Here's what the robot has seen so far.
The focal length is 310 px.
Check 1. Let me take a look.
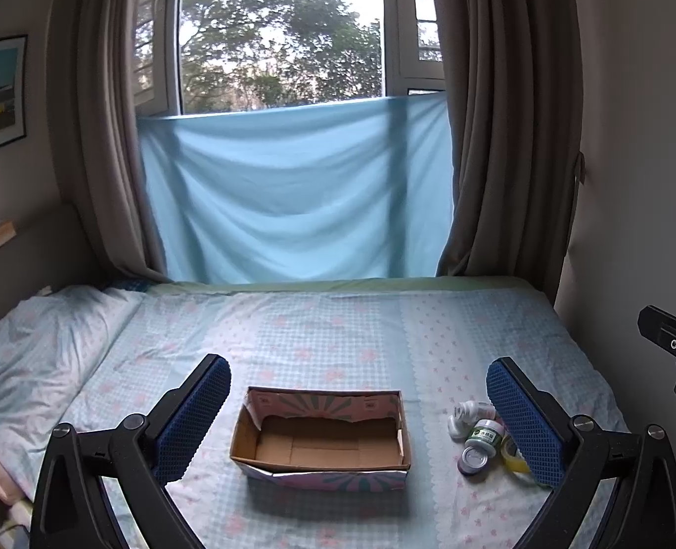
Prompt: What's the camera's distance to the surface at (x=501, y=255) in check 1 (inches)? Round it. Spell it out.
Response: forty inches

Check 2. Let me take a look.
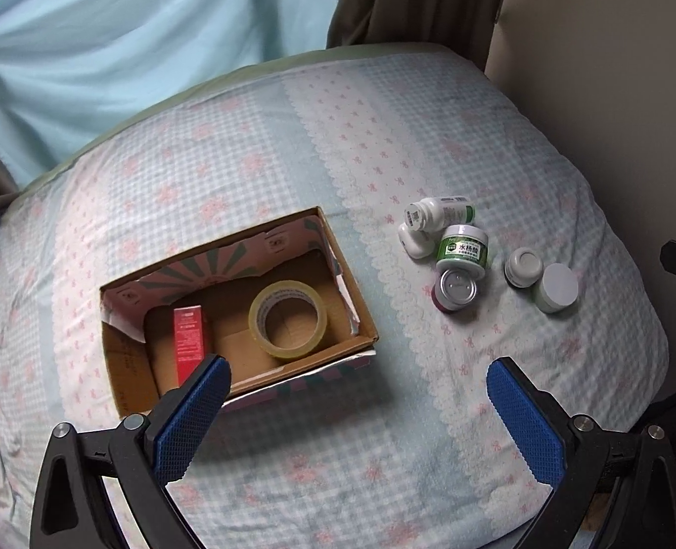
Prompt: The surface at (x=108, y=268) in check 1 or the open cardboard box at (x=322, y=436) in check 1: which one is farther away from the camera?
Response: the surface at (x=108, y=268) in check 1

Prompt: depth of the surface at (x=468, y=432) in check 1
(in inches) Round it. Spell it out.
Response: twenty-one inches

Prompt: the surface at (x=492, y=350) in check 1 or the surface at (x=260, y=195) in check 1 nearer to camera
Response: the surface at (x=492, y=350) in check 1

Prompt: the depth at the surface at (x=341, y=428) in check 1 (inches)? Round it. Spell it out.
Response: twenty-three inches

